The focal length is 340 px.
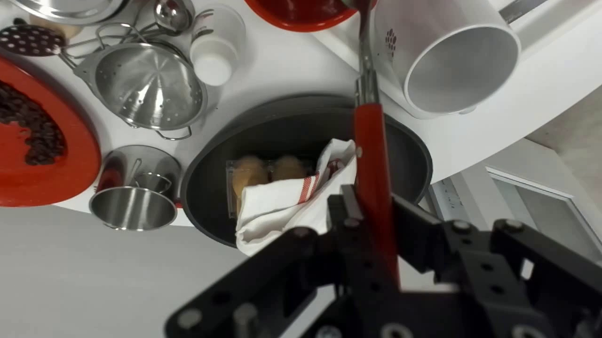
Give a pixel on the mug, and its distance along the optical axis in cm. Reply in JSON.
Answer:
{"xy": [448, 56], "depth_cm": 29.6}

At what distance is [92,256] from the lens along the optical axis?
0.76 m

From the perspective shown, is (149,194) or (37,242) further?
(37,242)

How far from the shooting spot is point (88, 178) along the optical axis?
0.43 meters

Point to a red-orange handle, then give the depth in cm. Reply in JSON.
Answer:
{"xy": [371, 155], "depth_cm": 15.2}

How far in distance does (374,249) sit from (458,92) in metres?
0.23

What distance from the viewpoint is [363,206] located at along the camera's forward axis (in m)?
0.15

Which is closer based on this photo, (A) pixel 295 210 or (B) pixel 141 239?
(A) pixel 295 210

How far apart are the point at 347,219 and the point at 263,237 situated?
298mm

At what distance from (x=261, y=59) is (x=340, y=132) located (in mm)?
138

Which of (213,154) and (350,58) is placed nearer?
(350,58)

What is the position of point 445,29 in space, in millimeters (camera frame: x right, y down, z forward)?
(96, -94, 230)

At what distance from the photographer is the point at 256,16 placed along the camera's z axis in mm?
302

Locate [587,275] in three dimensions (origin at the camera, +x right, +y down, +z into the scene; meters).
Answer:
(0.085, 0.031, 0.103)

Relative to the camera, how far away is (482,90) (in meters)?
0.28

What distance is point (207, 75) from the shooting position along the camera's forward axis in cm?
26.1

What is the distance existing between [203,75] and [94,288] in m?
0.67

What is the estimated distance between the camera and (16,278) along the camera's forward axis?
674 mm

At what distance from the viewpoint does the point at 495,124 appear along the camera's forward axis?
1.502 ft
